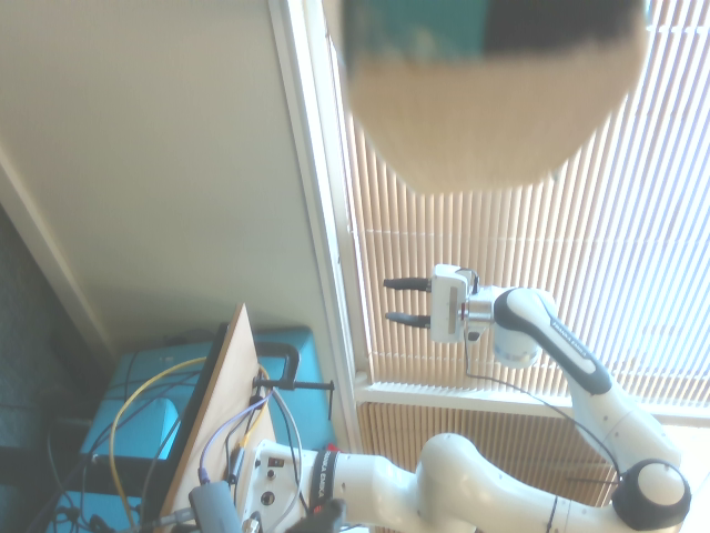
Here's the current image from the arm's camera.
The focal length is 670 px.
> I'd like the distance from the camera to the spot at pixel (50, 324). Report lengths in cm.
Approx. 222.1 cm.
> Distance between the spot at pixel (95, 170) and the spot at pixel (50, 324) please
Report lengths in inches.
Approx. 25.5 in.
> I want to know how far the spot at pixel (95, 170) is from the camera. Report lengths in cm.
Approx. 186.3 cm.
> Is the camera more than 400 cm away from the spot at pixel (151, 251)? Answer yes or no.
No.
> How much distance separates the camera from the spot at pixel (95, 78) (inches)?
Approx. 64.8 in.
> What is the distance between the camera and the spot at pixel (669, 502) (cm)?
Approx. 107.9 cm.
